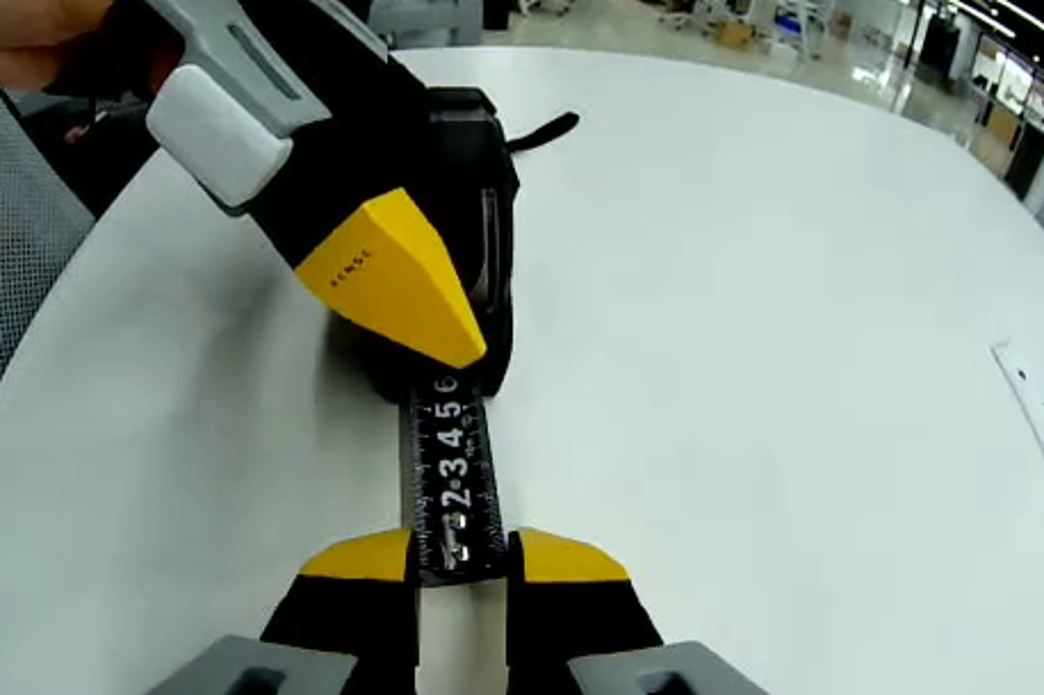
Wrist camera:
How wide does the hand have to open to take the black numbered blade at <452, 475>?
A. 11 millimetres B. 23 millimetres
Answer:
B
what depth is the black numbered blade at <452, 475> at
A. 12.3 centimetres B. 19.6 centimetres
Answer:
A
